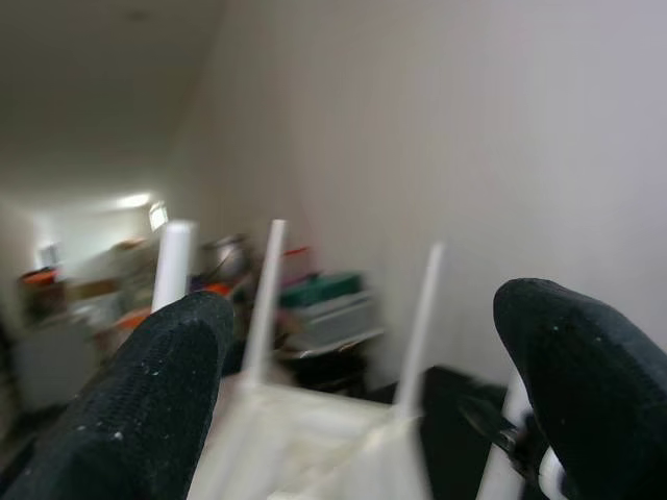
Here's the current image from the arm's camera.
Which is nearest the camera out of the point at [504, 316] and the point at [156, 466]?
When the point at [504, 316] and the point at [156, 466] are compared by distance to the camera, the closer is the point at [156, 466].
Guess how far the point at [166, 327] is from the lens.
The camera is separated from the point at [166, 327] by 7.4 cm.
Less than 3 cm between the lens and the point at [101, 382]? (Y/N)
N
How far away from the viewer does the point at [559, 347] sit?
The point at [559, 347] has a depth from the camera of 7.6 cm.
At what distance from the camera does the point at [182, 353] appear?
Measured from the camera, the point at [182, 353] is 7.4 cm away.
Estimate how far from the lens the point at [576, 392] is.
The point at [576, 392] sits 7.2 cm from the camera.
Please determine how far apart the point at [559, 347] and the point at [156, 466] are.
From the point at [559, 347] to the point at [156, 466] it is 6.9 cm.
